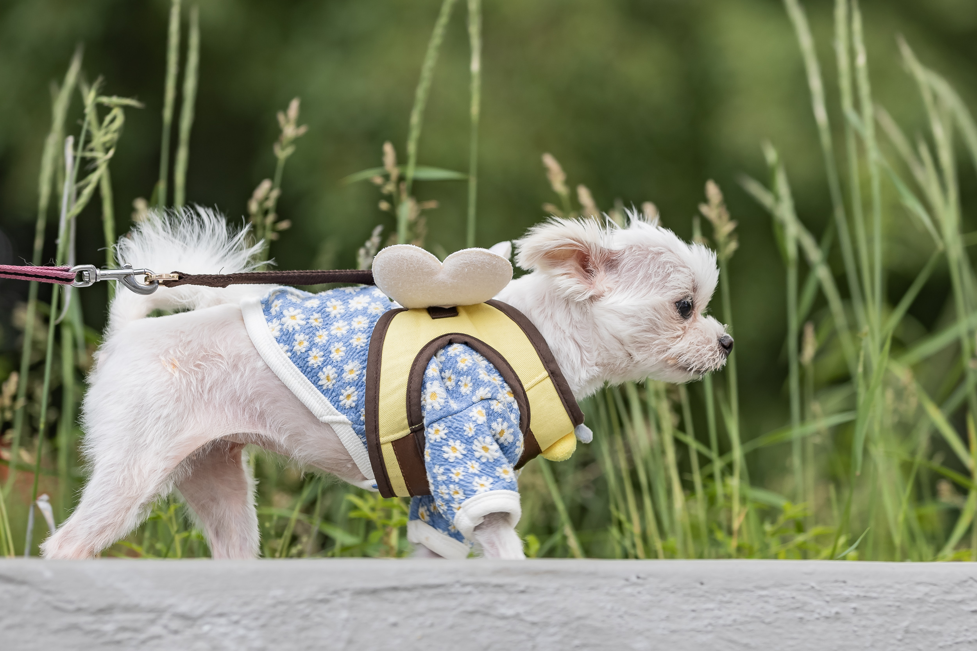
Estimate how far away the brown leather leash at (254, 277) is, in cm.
244.8
